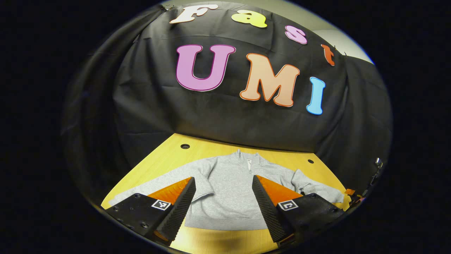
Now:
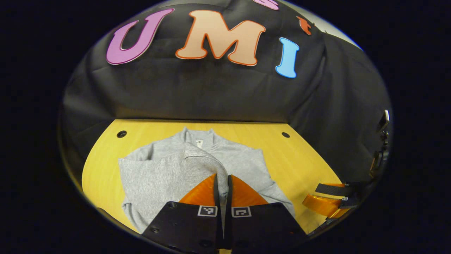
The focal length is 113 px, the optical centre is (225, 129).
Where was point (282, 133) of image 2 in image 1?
[308, 160]
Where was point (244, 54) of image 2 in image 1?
[284, 97]
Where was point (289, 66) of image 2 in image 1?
[317, 104]
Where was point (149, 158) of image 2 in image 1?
[214, 166]
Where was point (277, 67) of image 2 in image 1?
[307, 107]
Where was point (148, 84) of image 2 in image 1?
[214, 112]
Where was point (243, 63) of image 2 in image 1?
[284, 104]
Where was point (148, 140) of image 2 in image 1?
[210, 154]
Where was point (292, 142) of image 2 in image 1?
[315, 167]
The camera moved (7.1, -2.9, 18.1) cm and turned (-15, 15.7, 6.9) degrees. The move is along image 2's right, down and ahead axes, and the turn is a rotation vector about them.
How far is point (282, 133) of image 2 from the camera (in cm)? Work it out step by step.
Same point in image 1: (308, 160)
Lens distortion: too large to triangulate
Depth ≈ 57.9 cm
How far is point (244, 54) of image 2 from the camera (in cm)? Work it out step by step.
Same point in image 1: (284, 97)
Lens distortion: too large to triangulate
Depth ≈ 35.5 cm
